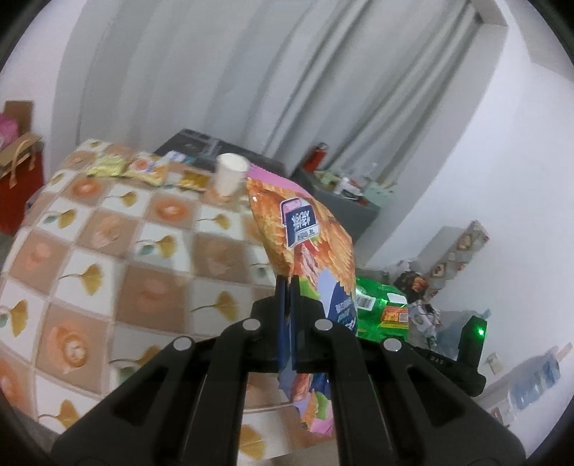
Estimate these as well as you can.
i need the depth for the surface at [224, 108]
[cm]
Around 99.3 centimeters.
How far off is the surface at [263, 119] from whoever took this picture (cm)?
Maybe 101.1 centimeters.
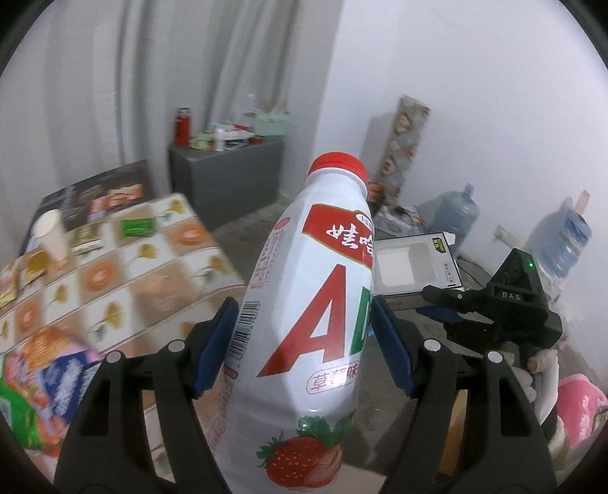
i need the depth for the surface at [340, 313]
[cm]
Around 8.7 centimeters.
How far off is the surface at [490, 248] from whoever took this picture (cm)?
Maybe 123.1 centimeters.
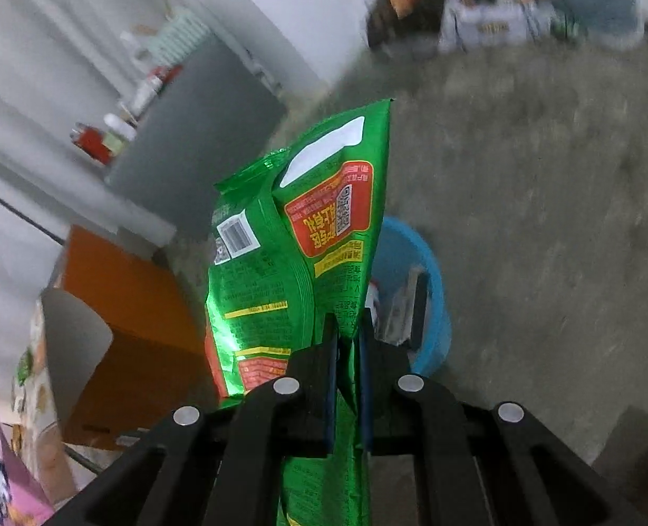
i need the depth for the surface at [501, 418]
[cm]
Around 6.0 centimeters.
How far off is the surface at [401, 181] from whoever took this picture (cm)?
Maybe 67.6 centimeters.
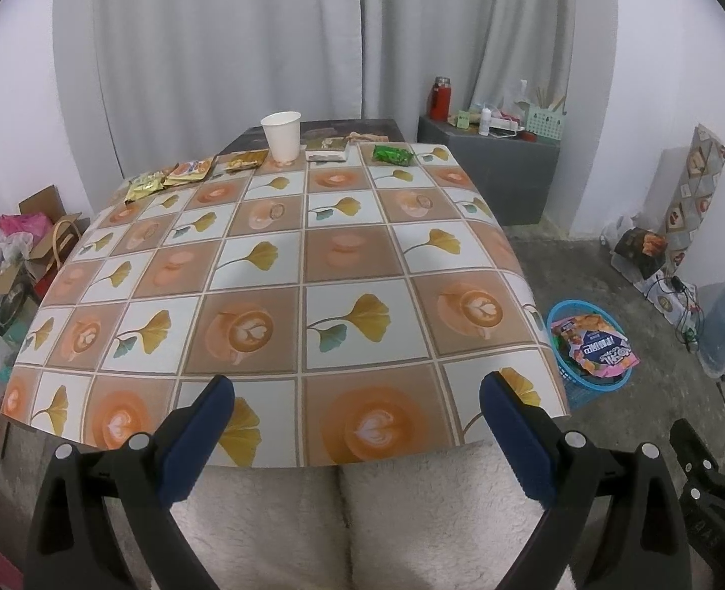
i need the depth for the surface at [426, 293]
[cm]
Around 27.9 centimeters.
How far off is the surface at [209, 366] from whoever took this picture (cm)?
Maybe 21.8 centimeters.
